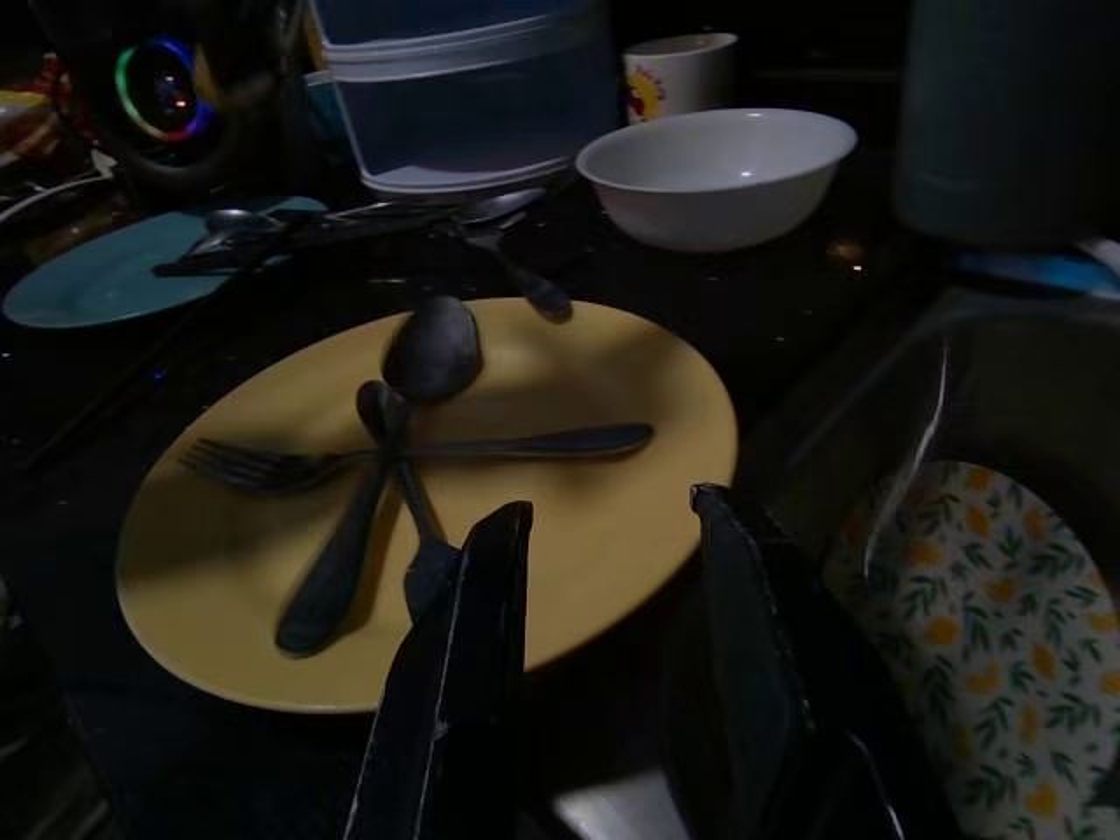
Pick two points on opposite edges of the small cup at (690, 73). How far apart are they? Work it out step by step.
Physical size ~ 7.6 cm
Opposite edges: (628, 84), (733, 66)
Size in pixels = sqrt((733 - 628)**2 + (84 - 66)**2) = 107 px
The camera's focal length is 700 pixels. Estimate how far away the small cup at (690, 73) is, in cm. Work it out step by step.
Distance from the camera = focal length * physical size / size in pixels = 700 * 7.6 / 107 = 49.7 cm
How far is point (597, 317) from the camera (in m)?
0.308
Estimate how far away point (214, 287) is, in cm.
43.9
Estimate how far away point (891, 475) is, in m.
0.374
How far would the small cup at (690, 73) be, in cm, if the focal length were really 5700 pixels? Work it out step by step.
Distance from the camera = focal length * physical size / size in pixels = 5700 * 7.6 / 107 = 404.9 cm
